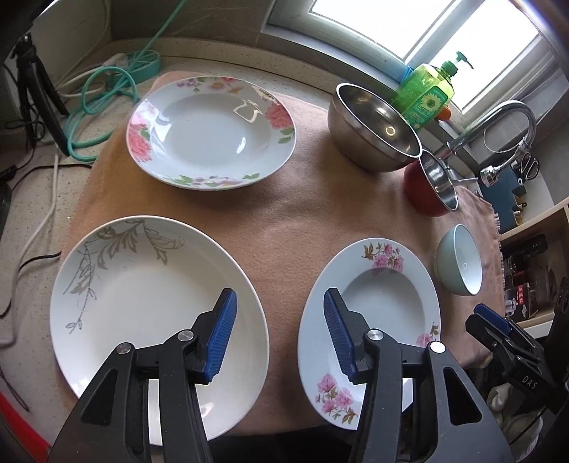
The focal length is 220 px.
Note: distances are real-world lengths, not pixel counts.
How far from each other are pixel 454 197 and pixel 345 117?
0.240 m

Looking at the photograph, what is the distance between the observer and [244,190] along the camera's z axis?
209mm

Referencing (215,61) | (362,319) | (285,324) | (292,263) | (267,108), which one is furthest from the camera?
(215,61)

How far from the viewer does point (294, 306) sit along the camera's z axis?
189 millimetres

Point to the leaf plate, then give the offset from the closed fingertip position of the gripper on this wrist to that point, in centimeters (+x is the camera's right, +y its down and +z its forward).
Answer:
(157, 313), offset (-9.8, 2.6, 1.5)

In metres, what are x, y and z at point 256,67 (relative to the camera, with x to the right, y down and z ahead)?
(-0.051, -0.356, 0.356)

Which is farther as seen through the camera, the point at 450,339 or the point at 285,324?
the point at 450,339

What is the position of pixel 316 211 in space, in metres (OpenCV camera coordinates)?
(0.038, -0.027, 0.229)

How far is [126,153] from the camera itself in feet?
0.575

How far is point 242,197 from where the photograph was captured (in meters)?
0.206

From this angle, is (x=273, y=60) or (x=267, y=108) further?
(x=273, y=60)

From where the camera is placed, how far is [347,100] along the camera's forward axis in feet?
0.848

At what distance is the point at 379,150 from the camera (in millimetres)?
217

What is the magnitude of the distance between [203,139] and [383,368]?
0.812 feet

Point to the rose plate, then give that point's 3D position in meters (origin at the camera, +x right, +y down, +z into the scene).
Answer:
[212, 132], at (-0.078, -0.119, 0.221)

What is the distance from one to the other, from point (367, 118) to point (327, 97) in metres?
0.176

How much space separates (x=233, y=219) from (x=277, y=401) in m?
0.172

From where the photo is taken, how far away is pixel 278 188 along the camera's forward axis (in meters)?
0.220

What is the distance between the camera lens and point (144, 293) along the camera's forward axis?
0.148 metres
